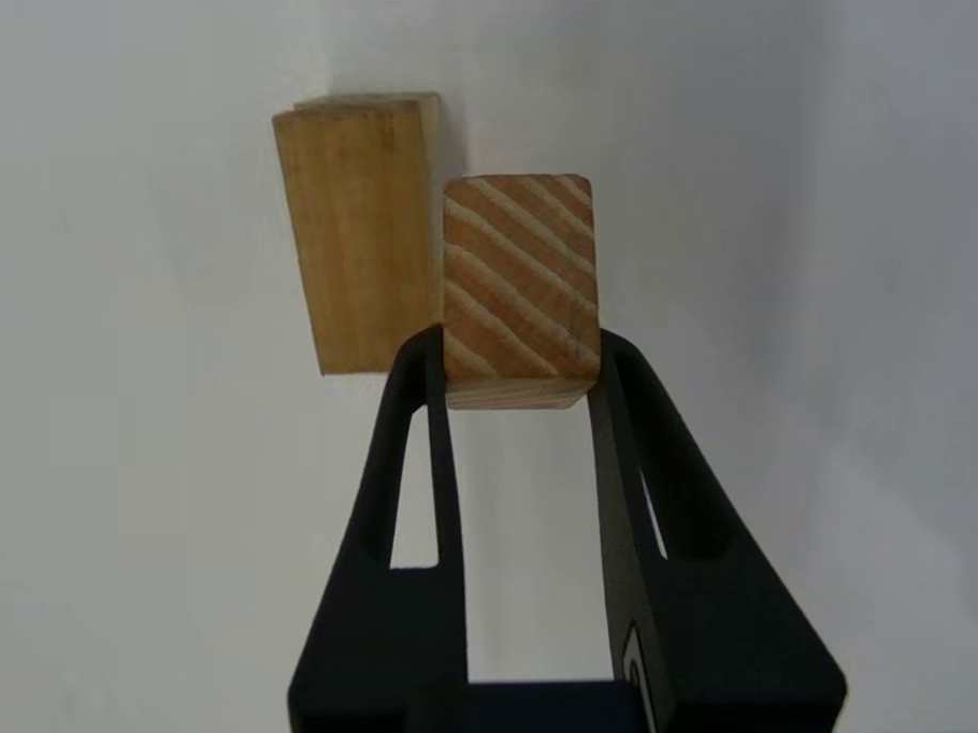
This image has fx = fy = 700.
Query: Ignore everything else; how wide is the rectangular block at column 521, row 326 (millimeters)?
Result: About 24 mm across.
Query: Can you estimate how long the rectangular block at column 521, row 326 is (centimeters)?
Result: close to 3.8 cm
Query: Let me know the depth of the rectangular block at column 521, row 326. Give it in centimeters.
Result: 10.8 cm from the camera.
